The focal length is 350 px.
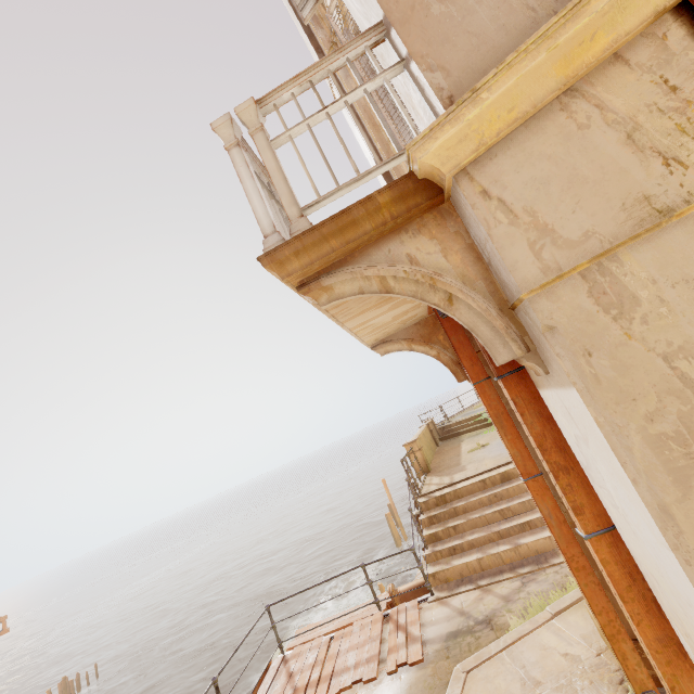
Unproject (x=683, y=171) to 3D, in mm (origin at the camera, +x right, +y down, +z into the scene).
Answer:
(1302, -677, 1342)

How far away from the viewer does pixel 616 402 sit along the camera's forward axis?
4.81 ft

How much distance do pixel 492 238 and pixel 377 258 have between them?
25.4 inches

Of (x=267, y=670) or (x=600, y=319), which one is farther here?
(x=267, y=670)

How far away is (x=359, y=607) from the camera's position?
715cm

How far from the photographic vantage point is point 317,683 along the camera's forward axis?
19.0ft

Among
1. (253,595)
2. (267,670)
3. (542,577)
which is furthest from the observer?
(253,595)

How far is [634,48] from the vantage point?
1409 millimetres

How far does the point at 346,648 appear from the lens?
20.9ft

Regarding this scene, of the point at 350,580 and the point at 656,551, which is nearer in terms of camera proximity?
the point at 656,551

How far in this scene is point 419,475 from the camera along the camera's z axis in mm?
10867

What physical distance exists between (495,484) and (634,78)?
352 inches

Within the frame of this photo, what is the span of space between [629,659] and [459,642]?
2892 millimetres

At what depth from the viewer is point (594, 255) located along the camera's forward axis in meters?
1.49

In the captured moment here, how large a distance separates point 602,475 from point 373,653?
6224 millimetres

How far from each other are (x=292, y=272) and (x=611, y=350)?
1.63m

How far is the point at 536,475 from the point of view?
3.54 m

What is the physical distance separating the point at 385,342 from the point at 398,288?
8.93 ft

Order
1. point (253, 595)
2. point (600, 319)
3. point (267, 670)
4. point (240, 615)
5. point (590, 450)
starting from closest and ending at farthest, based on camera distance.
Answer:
point (600, 319), point (590, 450), point (267, 670), point (240, 615), point (253, 595)

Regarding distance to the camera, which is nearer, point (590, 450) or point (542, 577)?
point (590, 450)

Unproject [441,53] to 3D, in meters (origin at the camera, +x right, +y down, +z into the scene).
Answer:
(0.53, -1.63, 1.93)

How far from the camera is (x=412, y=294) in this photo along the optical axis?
2.06 metres

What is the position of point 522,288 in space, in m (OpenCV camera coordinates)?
(0.83, -0.27, 1.64)
